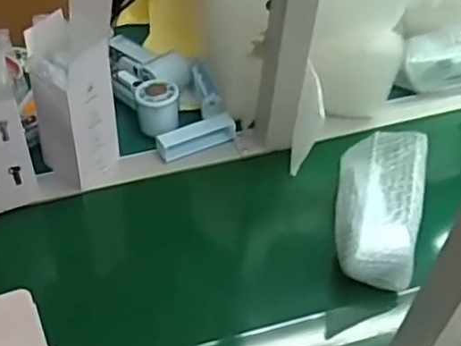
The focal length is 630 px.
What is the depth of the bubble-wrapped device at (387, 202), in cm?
71.6
